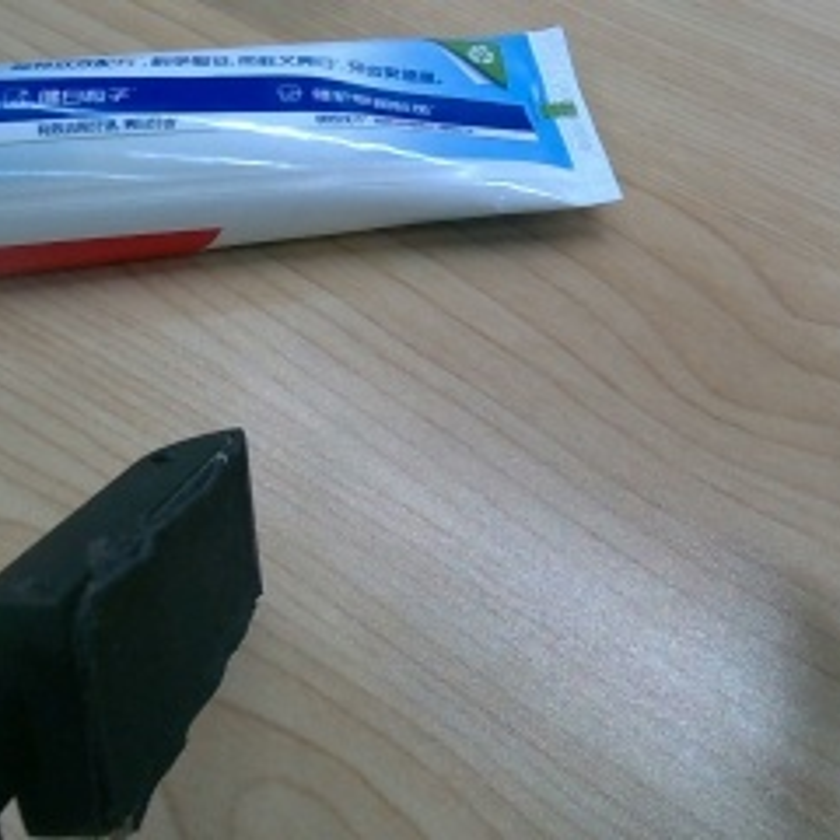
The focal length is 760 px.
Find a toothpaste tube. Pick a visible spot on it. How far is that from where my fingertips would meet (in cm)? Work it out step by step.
Where the fingertips would meet: at (573, 463), depth ≈ 11.2 cm
Toothpaste tube: at (176, 148), depth ≈ 13.8 cm
Forward = object depth - fingertip depth = 13.8 - 11.2 = 2.6 cm
Right of the fingertips ≈ -7.0 cm
Down from the fingertips ≈ -5.6 cm
Distance = sqrt(forward^2 + right^2 + down^2) = sqrt(2.6^2 + (-7.0)^2 + (-5.6)^2) = 9.3 cm
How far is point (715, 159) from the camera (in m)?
0.169
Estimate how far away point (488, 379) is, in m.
0.140
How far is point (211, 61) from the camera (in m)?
0.148
